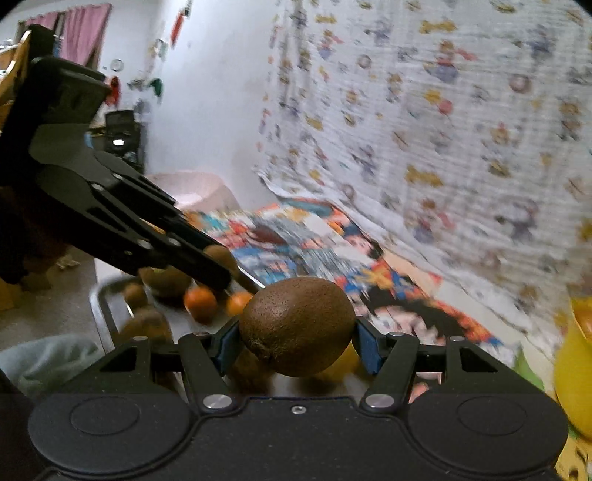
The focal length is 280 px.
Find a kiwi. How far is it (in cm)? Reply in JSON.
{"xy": [296, 324], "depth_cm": 11.6}
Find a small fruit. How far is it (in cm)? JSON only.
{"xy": [200, 301], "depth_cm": 27.4}
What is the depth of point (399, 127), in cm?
43.4
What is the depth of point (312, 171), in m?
0.656
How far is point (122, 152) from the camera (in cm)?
306.0
